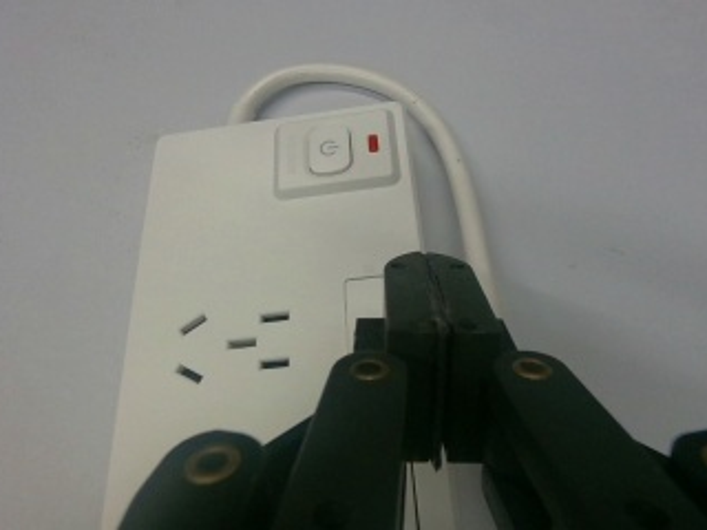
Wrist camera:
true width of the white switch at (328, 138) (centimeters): 1.3
